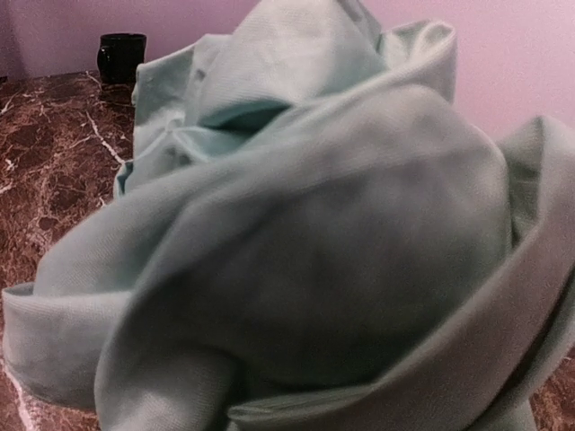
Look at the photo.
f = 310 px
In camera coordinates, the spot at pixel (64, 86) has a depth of 423 mm.
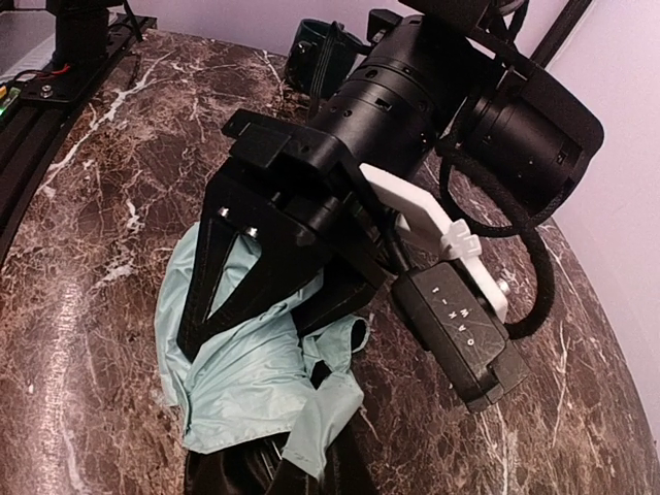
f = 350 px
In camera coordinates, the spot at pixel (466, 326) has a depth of 98 mm.
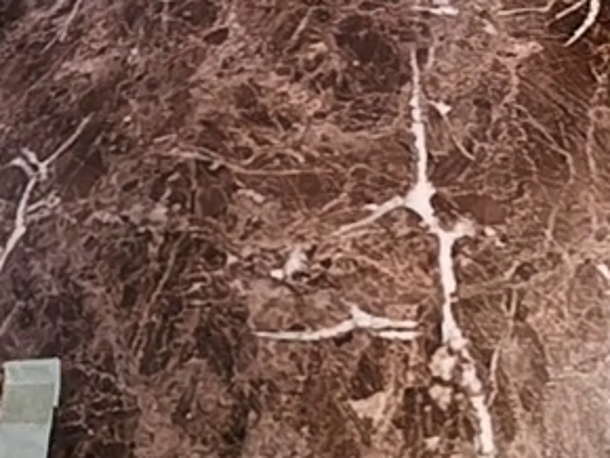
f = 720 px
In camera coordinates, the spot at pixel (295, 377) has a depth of 304 mm.
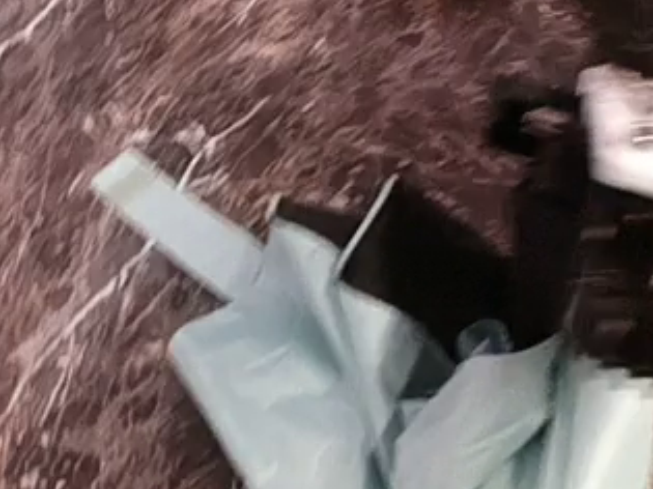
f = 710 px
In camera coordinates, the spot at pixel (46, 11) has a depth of 544 mm.
